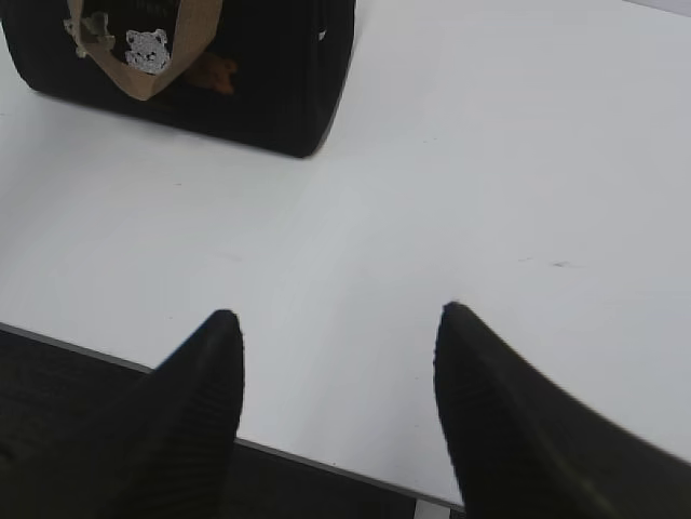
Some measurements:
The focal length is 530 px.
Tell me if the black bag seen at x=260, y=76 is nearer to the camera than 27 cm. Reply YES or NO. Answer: NO
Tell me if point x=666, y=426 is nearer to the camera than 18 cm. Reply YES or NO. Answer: NO
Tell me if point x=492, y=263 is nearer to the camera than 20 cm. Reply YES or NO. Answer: NO
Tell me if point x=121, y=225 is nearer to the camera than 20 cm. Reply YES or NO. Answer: NO
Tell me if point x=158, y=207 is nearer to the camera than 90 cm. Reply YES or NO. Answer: YES
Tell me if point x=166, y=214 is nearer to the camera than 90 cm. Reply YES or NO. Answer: YES
